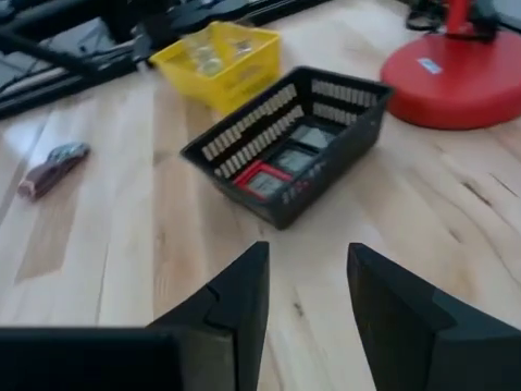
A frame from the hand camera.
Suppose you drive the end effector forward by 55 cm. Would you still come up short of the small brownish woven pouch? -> no
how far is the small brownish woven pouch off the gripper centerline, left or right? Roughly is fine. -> 27 cm left
